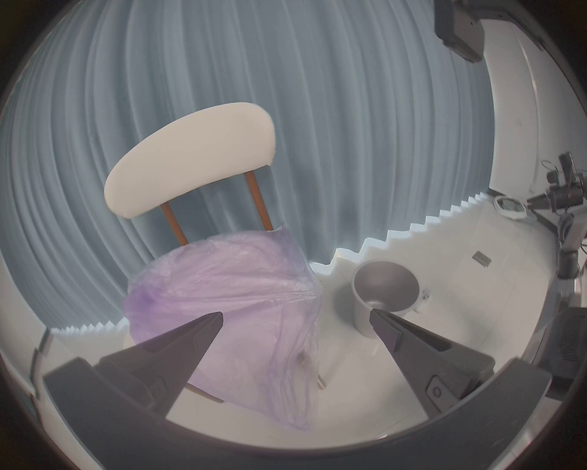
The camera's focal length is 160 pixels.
[request] Given the spot at (324, 164) and the spot at (332, 356), return the one closer to the camera.
A. the spot at (324, 164)
B. the spot at (332, 356)
[reply] B
[request] Which is the closer of the two, the spot at (190, 278) or the spot at (386, 192)?
A. the spot at (386, 192)
B. the spot at (190, 278)
[reply] B
[request] Straight-line distance, the spot at (244, 214) to the spot at (332, 356)?
A. 7.8 inches
B. 25.7 inches
C. 46.5 inches
D. 14.2 inches
[reply] B
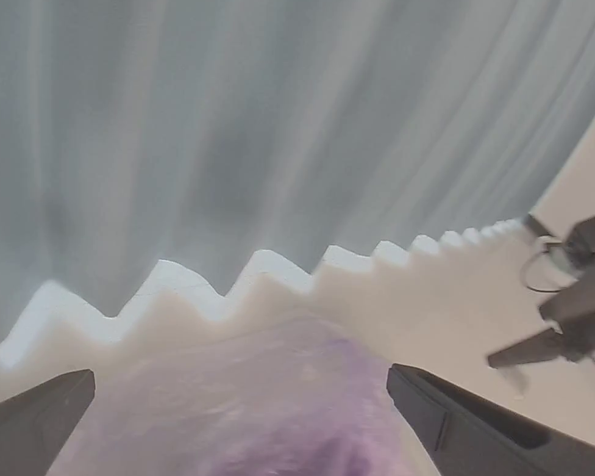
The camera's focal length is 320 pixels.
[request] Given the spot at (230, 75) and the spot at (414, 140), return the one closer to the camera.
A. the spot at (414, 140)
B. the spot at (230, 75)
[reply] B
[request] Which is the closer of the two, the spot at (77, 392) or the spot at (417, 245)?
A. the spot at (417, 245)
B. the spot at (77, 392)
[reply] B
[request] Straight-line distance, the spot at (283, 55) to the spot at (230, 75)?
A. 2.7 inches
B. 1.6 inches
[reply] A
